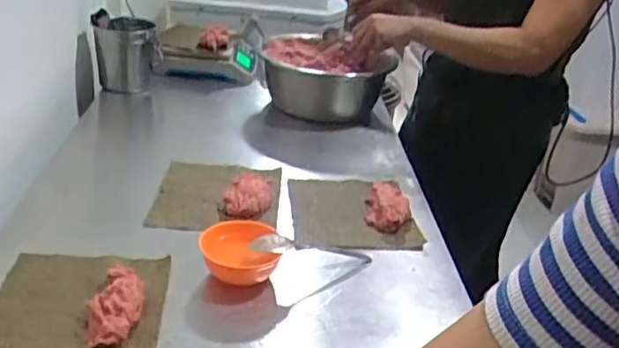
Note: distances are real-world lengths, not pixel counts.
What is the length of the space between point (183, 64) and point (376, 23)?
0.50m

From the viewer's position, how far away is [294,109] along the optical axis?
124.0cm

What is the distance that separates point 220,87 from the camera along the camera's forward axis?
55.56 inches

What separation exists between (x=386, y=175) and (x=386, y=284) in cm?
30.9

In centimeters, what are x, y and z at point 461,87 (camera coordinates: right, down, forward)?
(30.3, -17.3, 128.6)

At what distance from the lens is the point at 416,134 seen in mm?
1338

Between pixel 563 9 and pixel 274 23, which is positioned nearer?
pixel 563 9

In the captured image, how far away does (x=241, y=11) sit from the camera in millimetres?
1842

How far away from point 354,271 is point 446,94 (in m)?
0.59

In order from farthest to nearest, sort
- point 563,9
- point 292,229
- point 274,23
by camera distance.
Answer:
point 274,23 > point 563,9 > point 292,229

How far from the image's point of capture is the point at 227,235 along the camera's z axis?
817 mm

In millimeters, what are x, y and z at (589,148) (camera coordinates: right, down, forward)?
(1000, -90, 2305)

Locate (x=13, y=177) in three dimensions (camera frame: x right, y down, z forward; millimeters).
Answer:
(-578, 8, 1261)

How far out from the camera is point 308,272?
80.7 centimetres

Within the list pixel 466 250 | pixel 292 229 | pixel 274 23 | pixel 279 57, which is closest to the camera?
pixel 292 229

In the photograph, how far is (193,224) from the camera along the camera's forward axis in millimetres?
920

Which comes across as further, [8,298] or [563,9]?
[563,9]

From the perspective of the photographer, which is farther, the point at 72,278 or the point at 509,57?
the point at 509,57

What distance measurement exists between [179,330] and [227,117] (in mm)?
755

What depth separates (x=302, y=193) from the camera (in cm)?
101.0

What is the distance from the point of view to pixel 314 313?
75.8 cm

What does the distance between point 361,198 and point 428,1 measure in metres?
0.64

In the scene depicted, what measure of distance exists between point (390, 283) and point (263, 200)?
23.6cm
